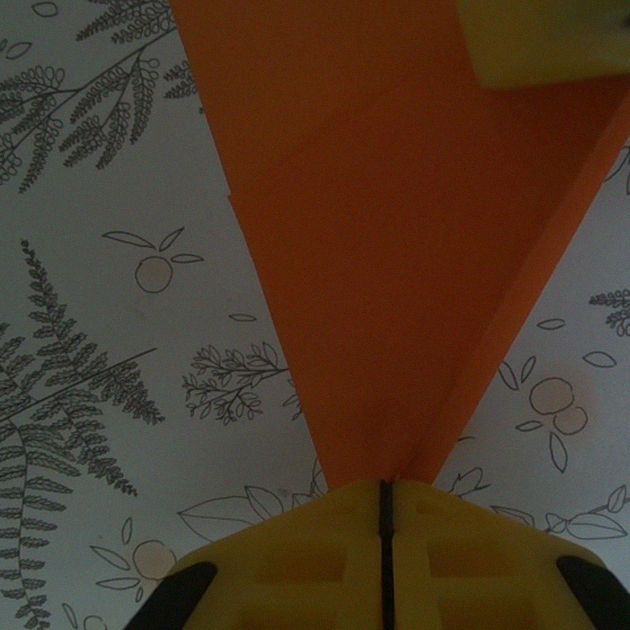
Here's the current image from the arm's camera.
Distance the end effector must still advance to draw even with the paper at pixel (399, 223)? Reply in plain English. The approach-axis offset between the TCP and the paper at pixel (399, 223) is 22mm.
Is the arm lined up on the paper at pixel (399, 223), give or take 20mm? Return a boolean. false
